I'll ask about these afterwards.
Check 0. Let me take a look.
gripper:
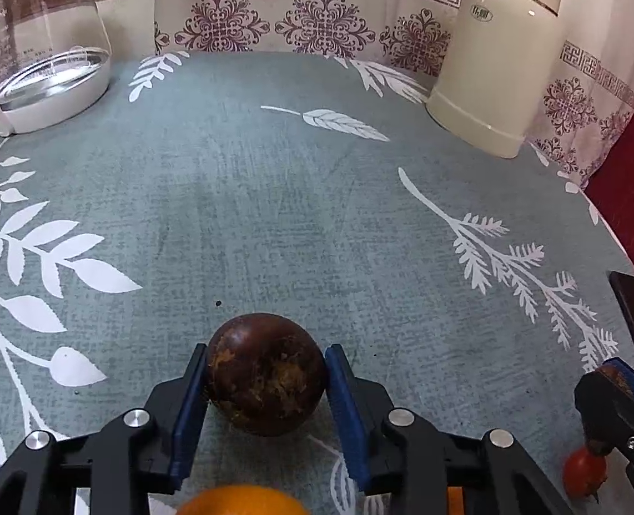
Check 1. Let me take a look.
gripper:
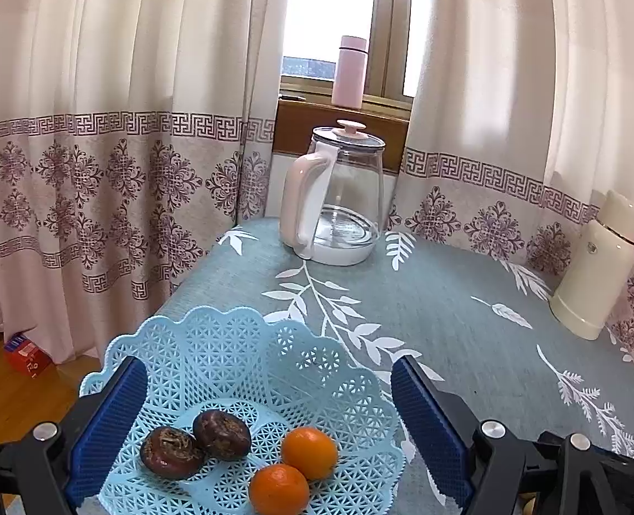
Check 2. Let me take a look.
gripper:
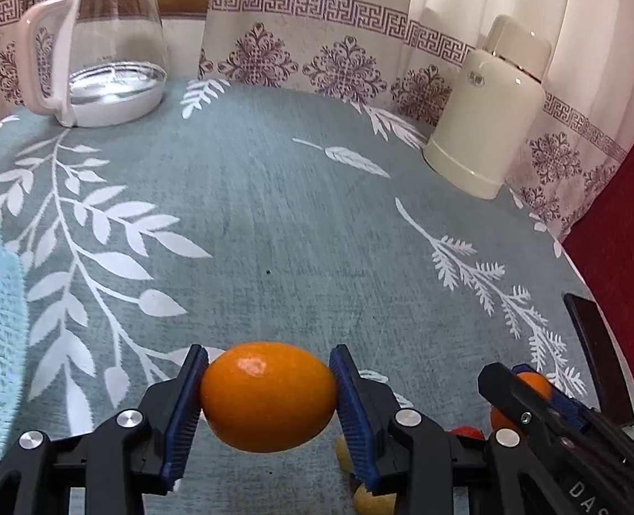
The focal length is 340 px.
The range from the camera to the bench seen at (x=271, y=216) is 26.5 cm.
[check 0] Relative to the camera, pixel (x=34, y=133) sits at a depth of 22.4 cm.
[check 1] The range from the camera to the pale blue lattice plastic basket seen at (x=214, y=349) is 27.3 cm.
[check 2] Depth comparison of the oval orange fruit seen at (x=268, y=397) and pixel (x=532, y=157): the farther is pixel (x=532, y=157).
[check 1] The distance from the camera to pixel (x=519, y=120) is 57.8 cm.
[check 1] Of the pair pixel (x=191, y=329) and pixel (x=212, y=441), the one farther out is pixel (x=191, y=329).
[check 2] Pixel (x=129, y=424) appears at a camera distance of 6.7 cm.
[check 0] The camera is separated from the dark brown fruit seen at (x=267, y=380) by 9.8 cm.
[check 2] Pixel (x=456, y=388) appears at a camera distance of 20.0 cm.
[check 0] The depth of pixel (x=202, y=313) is 14.6 cm.
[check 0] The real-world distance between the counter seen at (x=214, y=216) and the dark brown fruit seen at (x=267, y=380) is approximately 11.4 cm.
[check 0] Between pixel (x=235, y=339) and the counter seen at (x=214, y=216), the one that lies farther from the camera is the counter seen at (x=214, y=216).
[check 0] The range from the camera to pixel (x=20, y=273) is 13.3 cm.
